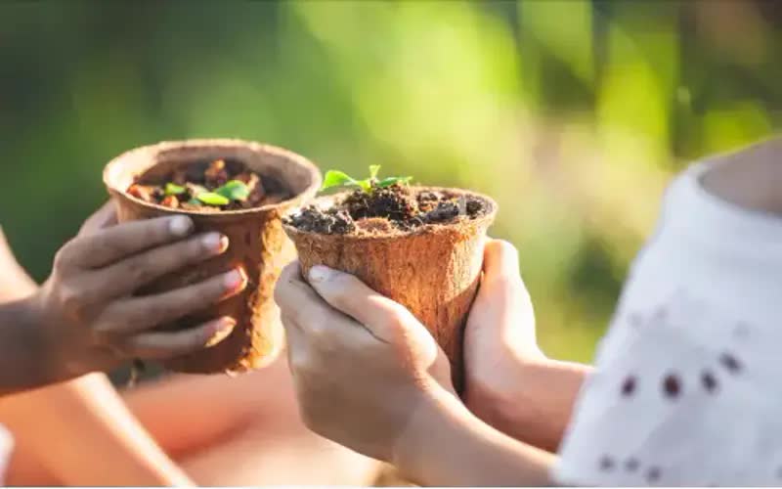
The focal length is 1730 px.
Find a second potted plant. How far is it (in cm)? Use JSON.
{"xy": [403, 246], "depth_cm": 65.1}
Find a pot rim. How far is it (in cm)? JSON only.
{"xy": [204, 146], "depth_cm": 76.8}
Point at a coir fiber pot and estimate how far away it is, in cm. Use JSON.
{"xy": [240, 233], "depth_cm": 71.3}
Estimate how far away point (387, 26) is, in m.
0.723
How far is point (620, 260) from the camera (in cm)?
70.0
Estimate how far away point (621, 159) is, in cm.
70.1
